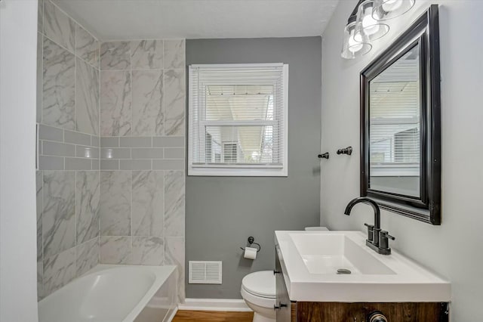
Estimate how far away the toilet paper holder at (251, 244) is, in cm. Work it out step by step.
Edges: (247, 238), (260, 250)
Real size ≈ 16.4 cm
Apparent size = √((260 − 247)² + (250 − 238)²) = 18 px
Focal length ≈ 250 px
Depth = focal length × real size / apparent size = 250 × 16.4 / 18 = 227.8 cm
